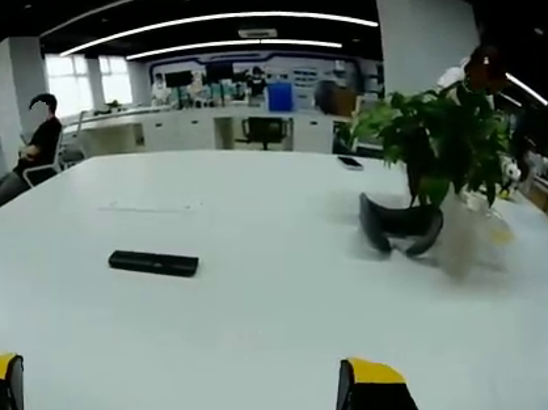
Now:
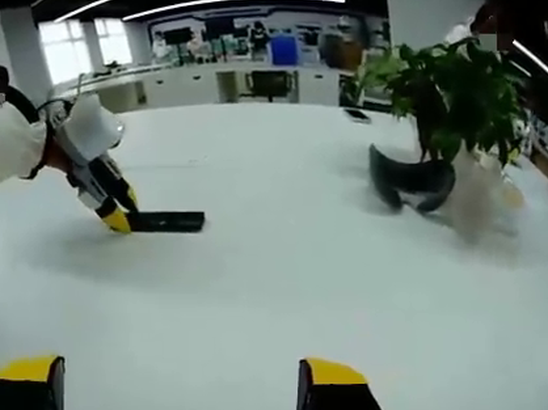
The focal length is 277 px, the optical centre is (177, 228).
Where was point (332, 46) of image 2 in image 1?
[327, 92]
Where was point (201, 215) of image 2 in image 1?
[195, 260]
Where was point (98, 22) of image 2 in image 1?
[103, 60]
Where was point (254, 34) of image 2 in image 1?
[252, 79]
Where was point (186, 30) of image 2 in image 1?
[187, 73]
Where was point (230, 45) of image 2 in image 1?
[228, 89]
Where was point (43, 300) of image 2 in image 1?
[39, 334]
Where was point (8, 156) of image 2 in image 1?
moved
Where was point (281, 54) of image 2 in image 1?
[277, 100]
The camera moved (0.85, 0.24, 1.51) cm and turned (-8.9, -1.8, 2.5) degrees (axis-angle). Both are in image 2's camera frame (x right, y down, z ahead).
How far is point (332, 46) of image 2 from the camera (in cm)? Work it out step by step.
Same point in image 1: (327, 92)
Lens distortion: too large to triangulate
Depth by eye ≈ 211.5 cm
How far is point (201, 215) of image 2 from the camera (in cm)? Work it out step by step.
Same point in image 1: (195, 260)
Lens distortion: small
With the camera's turn undone = (195, 260) rotated by (8.9, 1.8, -2.5) degrees = (204, 216)
Disparity in x = 204 - 201 = 3 px, too small to triangulate
Depth by eye ≈ 41.0 cm
